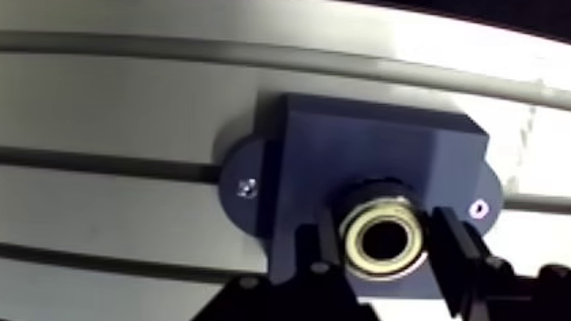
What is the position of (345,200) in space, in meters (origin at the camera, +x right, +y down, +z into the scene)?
(0.021, 0.014, 0.184)

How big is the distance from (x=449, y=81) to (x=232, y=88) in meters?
0.086

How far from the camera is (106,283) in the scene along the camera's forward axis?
231 millimetres

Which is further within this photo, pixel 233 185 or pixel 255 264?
pixel 255 264

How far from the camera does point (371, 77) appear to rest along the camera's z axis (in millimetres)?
201

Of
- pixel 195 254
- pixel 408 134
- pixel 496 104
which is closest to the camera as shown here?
pixel 408 134

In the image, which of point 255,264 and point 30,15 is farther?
point 255,264

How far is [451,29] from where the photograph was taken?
0.189 metres

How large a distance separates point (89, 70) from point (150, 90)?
26 mm

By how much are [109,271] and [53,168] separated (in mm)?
55

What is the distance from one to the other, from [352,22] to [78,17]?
103mm

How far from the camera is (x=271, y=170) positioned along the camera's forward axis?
194 mm

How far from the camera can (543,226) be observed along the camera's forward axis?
0.740ft

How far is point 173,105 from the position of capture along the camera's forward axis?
0.652ft

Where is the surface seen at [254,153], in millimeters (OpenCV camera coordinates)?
(-12, -3, 198)

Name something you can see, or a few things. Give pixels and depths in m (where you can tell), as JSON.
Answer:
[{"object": "screw", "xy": [248, 186], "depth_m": 0.205}, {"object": "small silver ring bearing", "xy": [383, 239]}]

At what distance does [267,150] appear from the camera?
0.636 ft

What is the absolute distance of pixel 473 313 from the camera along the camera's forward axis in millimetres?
129
